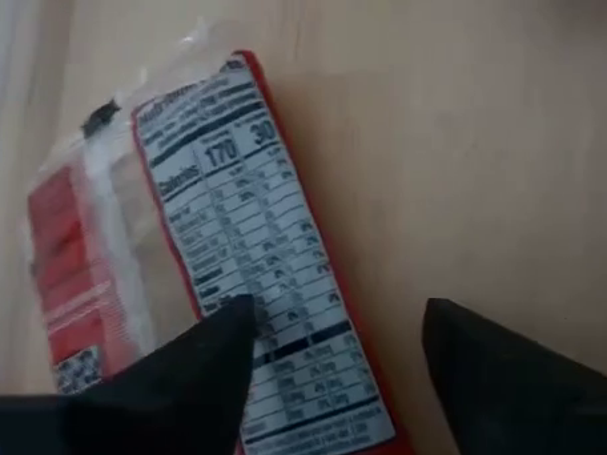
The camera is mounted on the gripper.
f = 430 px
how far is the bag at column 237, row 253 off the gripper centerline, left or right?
left 0.028 m
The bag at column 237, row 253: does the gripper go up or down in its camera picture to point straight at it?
up
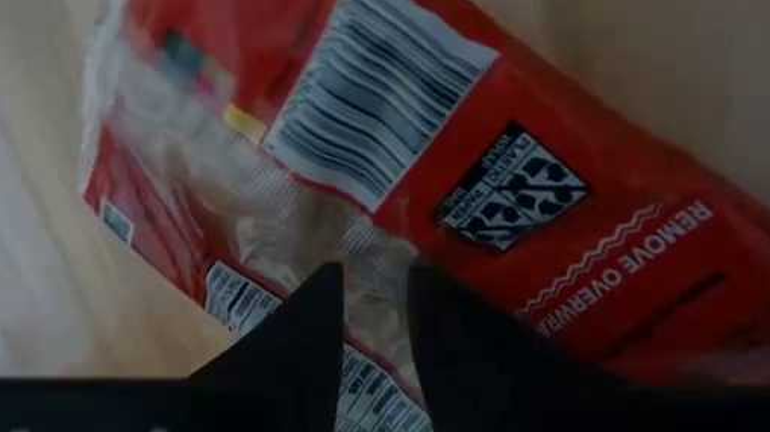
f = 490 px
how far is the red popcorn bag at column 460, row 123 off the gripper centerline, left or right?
right 0.008 m
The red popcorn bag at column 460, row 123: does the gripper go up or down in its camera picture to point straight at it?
up
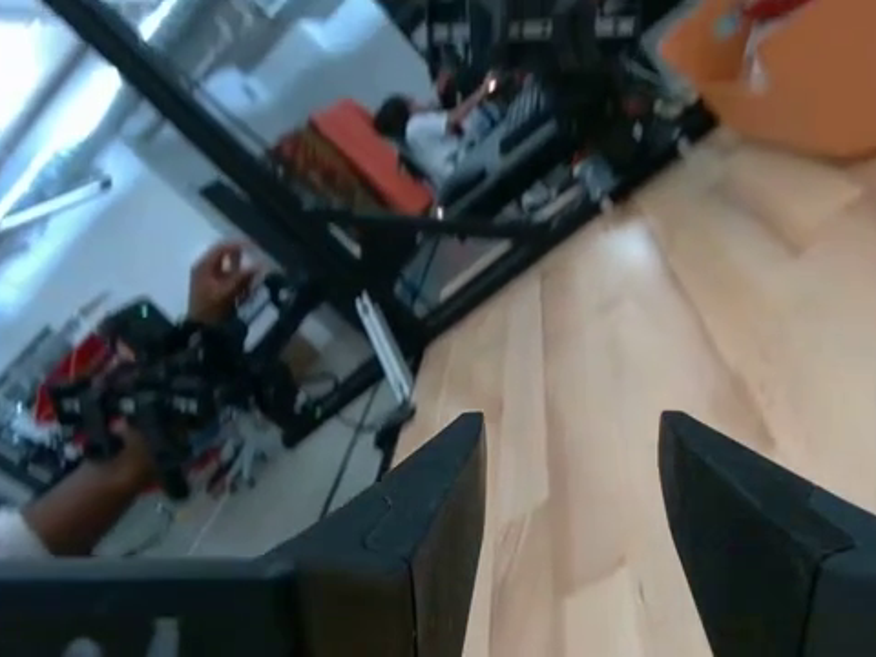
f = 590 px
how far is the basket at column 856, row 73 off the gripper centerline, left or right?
right 0.201 m
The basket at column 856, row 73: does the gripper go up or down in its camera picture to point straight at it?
up
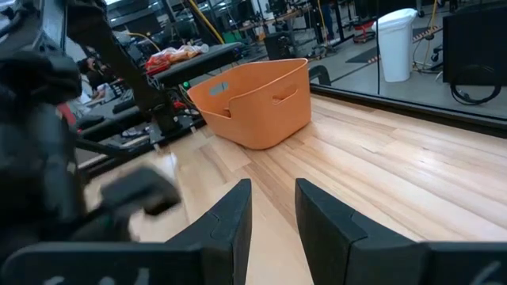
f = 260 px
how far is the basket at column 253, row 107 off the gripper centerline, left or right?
left 0.006 m
